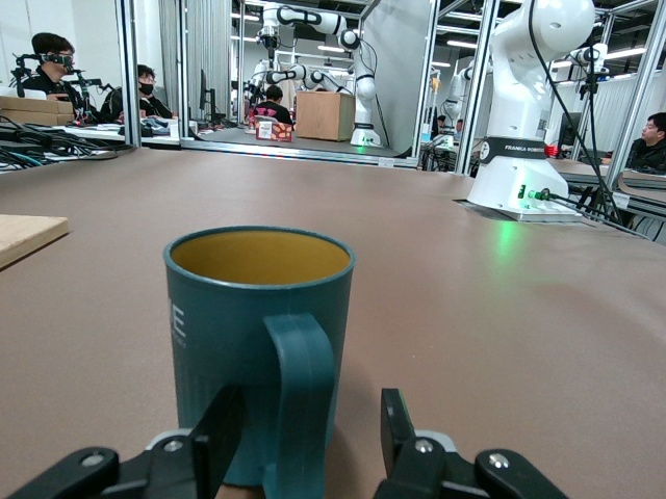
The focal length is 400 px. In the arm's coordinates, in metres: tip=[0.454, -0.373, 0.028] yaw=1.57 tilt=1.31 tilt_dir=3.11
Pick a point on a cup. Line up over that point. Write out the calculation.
Cup: at (260, 293)
Going straight down, the gripper lands at: (310, 406)
Offset right in the picture ≈ -0.019 m
Offset up in the picture ≈ -0.011 m (measured parallel to the ground, though from here the point appears above the landing spot)
Picture right, in the arm's axes = (cos(yaw), sin(yaw)) = (cos(1.57), sin(1.57)) = (0.001, 1.000)
Picture up, in the arm's axes = (-sin(yaw), cos(yaw)) = (-1.000, 0.001)
Move = offset right × picture right + offset up × picture up = -0.019 × (0.001, 1.000) + (-0.011) × (-1.000, 0.001) = (0.011, -0.019) m
Goal = tip + move = (0.454, -0.373) + (0.011, -0.019) = (0.465, -0.392) m
Length of the move = √(0.011² + (-0.019)²) = 0.022 m
Already lined up (within 0.02 m)? 0.022 ≥ 0.02, so no
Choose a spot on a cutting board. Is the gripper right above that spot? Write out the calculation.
Cutting board: at (24, 234)
Going straight down, the gripper lands at: (310, 406)
Offset right in the picture ≈ -0.299 m
Offset up in the picture ≈ 0.251 m
Picture right, in the arm's axes = (cos(yaw), sin(yaw)) = (cos(1.57), sin(1.57)) = (0.001, 1.000)
Picture up, in the arm's axes = (-sin(yaw), cos(yaw)) = (-1.000, 0.001)
Move = offset right × picture right + offset up × picture up = -0.299 × (0.001, 1.000) + 0.251 × (-1.000, 0.001) = (-0.251, -0.299) m
Goal = tip + move = (0.454, -0.373) + (-0.251, -0.299) = (0.203, -0.672) m
Length of the move = √((-0.251)² + (-0.299)²) = 0.390 m
Lined up (within 0.02 m)? 0.390 ≥ 0.02, so no
